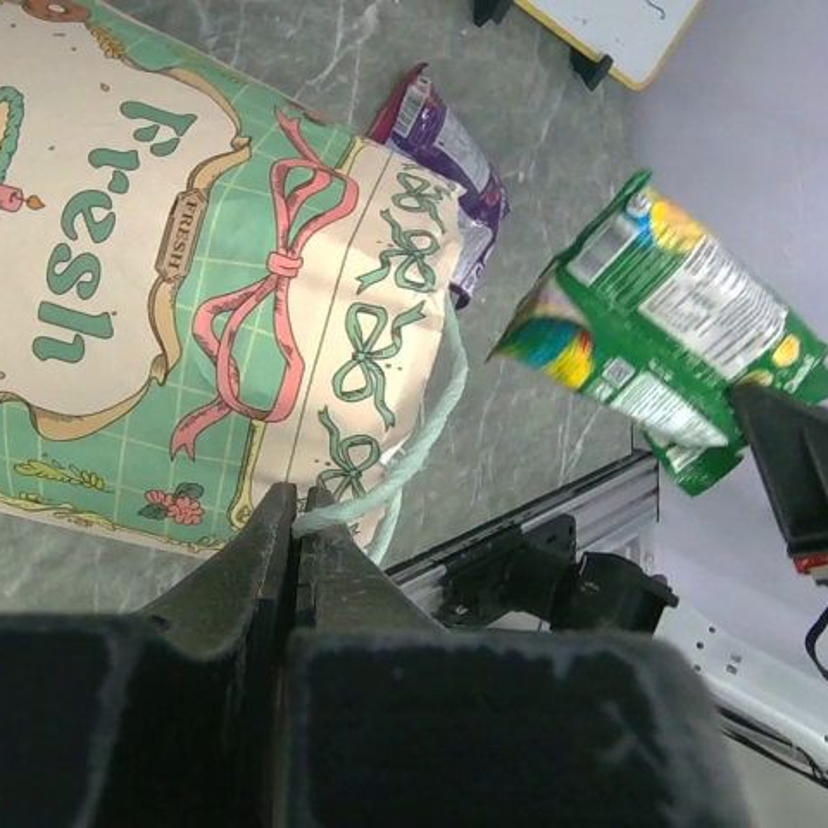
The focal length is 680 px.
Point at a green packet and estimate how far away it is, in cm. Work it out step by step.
Pixel: (642, 318)
Edge pixels: (561, 253), (735, 422)
Size in pixels = sqrt((735 - 561)^2 + (422 - 253)^2) = 243 px
True size: about 12.5 cm
Depth = focal length * true size / size in pixels = 680 * 12.5 / 243 = 35.0 cm
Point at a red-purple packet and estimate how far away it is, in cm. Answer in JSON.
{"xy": [416, 125], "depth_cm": 50.6}
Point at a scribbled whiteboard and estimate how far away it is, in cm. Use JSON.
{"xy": [635, 33], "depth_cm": 62.5}
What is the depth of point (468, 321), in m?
0.598
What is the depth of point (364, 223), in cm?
16.7
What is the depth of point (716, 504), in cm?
79.7
